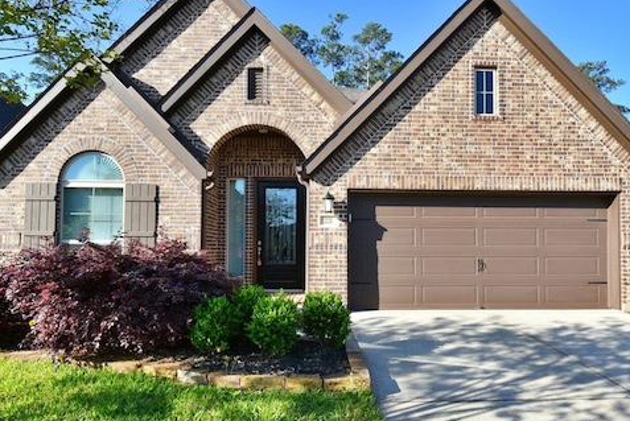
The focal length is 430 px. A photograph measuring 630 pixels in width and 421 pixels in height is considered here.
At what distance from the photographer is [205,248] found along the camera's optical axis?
9.07m

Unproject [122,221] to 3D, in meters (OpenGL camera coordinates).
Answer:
(-3.84, -0.23, -8.72)

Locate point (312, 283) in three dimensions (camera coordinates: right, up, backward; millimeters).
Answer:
(-44, -1467, -8485)

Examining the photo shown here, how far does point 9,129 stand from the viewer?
8678 mm

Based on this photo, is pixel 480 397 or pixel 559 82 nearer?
pixel 480 397

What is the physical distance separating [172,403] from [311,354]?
1.79 m

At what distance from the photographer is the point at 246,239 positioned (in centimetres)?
1048

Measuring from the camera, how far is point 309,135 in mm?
9654

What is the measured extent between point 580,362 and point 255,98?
26.2 ft

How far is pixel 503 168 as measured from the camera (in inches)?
344

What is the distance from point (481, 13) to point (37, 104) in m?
9.13

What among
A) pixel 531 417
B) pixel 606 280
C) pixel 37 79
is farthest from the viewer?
pixel 37 79

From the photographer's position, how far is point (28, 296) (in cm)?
517

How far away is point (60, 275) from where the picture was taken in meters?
4.98

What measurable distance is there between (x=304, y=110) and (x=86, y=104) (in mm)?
4373

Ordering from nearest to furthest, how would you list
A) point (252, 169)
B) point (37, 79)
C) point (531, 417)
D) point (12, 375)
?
point (531, 417)
point (12, 375)
point (252, 169)
point (37, 79)

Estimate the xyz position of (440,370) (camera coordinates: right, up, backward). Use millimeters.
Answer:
(1485, -1890, -4860)

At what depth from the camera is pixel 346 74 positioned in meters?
41.5

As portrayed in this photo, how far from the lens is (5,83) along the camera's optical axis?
5.42 meters

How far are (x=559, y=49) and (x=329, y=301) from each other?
7.41m

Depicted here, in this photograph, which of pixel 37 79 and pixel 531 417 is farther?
pixel 37 79

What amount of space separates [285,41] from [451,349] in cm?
737
